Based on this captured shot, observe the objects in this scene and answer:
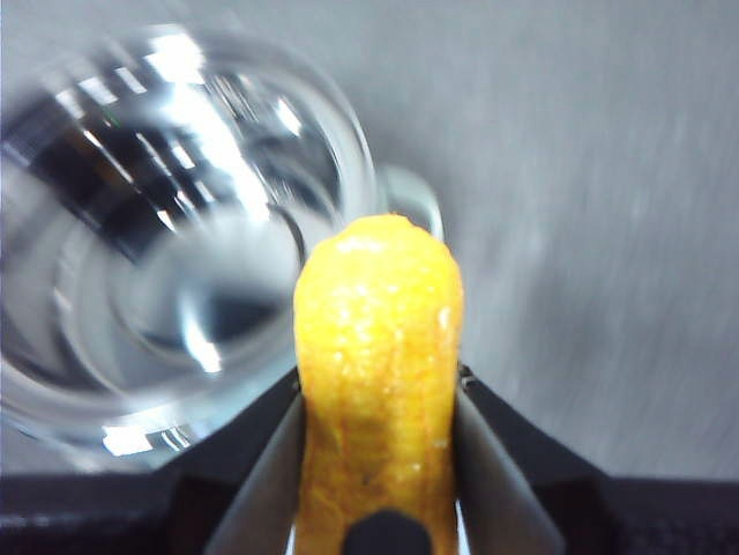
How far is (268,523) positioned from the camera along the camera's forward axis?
96 mm

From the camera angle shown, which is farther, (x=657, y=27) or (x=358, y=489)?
(x=657, y=27)

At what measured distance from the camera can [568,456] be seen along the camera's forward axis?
88 mm

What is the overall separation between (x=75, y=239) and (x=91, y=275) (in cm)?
2.5

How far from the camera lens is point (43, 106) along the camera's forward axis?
0.31 meters

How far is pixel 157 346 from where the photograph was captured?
343mm

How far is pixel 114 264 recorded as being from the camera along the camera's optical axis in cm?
35.8

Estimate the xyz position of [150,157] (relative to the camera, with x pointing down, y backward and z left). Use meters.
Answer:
(-0.081, -0.359, 0.157)

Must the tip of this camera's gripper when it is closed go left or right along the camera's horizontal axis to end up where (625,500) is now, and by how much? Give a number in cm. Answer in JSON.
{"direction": "right", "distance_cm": 2.7}

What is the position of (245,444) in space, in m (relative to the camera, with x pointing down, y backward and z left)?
(0.029, -0.088, 0.023)

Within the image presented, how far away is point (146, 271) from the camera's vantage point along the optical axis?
36.4 centimetres

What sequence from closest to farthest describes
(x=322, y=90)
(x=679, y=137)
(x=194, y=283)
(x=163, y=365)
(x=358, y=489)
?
(x=358, y=489)
(x=322, y=90)
(x=163, y=365)
(x=194, y=283)
(x=679, y=137)

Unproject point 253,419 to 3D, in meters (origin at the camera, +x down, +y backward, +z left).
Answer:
(0.027, -0.097, 0.023)

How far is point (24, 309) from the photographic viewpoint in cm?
29.9

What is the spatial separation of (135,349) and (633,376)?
1.080ft

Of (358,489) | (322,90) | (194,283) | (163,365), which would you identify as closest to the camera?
(358,489)

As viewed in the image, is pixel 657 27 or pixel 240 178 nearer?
pixel 240 178

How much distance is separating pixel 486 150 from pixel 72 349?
334 millimetres

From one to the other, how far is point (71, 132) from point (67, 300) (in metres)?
0.10

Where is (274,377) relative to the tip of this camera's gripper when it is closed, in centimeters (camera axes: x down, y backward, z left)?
(2.0, -10.0, 4.7)

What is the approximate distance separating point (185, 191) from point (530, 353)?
10.79 inches

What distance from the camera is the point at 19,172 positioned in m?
0.31

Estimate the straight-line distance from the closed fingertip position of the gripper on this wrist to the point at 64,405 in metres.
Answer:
0.18

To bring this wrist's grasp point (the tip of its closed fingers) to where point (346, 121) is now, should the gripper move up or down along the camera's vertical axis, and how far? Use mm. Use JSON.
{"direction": "up", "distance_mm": 112}

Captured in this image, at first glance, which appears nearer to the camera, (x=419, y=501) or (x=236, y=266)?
(x=419, y=501)

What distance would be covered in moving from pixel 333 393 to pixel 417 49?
18.04 inches

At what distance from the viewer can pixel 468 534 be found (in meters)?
0.11
